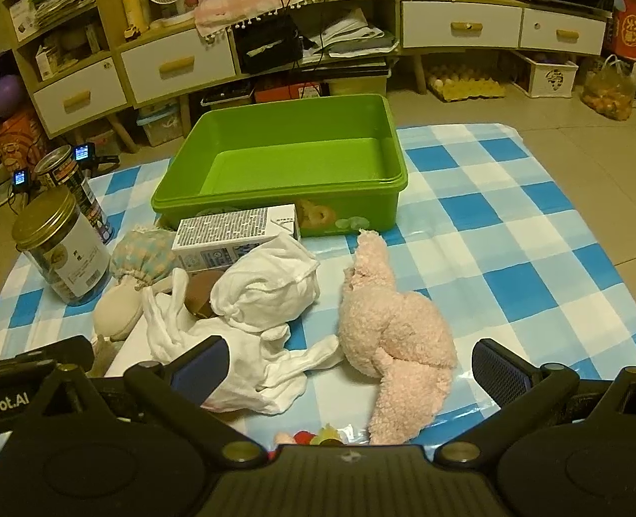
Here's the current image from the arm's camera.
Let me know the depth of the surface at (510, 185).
15.5 in.
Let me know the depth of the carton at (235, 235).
11.5 in.
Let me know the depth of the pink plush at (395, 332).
9.1 in.
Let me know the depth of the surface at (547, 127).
41.3 in.
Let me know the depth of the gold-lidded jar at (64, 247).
12.2 in.
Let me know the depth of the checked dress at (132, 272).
12.5 in.
